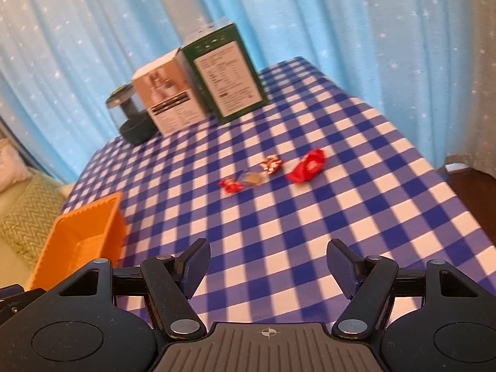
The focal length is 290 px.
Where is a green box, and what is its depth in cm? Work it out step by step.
Location: (227, 81)
Edge pixels: (196, 84), (250, 59)
Size in pixels = sqrt((250 - 196)**2 + (84 - 59)**2) = 60 px
Real size ~ 12.7 cm
Distance from the camera = focal length * real size / size in pixels = 290 * 12.7 / 60 = 61.4 cm
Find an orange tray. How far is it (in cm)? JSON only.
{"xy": [89, 232], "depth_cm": 50.9}
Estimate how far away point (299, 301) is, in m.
0.289
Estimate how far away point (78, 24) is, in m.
0.788
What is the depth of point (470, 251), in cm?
24.4
